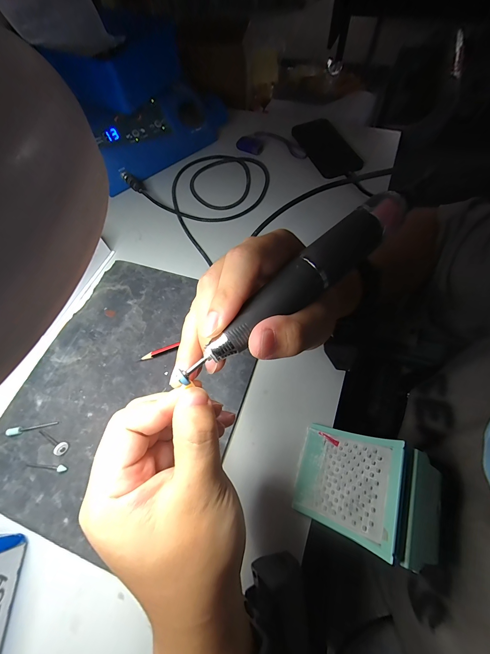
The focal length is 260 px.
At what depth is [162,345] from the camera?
0.312 meters

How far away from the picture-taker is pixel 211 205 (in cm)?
42.0

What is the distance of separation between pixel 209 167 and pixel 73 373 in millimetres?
392

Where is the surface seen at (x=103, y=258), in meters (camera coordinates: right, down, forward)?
(-0.202, -0.098, 0.376)

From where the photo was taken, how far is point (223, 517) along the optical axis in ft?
0.422

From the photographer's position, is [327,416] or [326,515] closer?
[326,515]

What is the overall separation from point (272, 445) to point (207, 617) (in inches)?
5.96

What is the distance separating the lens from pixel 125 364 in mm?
304

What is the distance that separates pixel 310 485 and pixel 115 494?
0.178 metres

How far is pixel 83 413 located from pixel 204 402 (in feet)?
0.696

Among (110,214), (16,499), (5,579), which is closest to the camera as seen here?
(5,579)

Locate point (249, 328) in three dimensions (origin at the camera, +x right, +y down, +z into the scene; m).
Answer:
(0.003, 0.001, 0.137)

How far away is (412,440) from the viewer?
28.6 centimetres

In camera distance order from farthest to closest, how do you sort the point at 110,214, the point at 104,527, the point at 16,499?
1. the point at 110,214
2. the point at 16,499
3. the point at 104,527

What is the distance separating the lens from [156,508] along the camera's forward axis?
0.125 m

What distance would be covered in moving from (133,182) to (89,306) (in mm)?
216

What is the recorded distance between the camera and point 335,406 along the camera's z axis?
26.4cm

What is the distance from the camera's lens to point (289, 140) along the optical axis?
1.634 ft

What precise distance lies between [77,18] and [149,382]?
0.602 m

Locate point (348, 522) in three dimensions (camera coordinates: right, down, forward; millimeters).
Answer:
(79, 149, 201)

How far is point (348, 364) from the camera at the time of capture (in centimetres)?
25.3

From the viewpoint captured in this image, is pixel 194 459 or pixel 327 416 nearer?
pixel 194 459
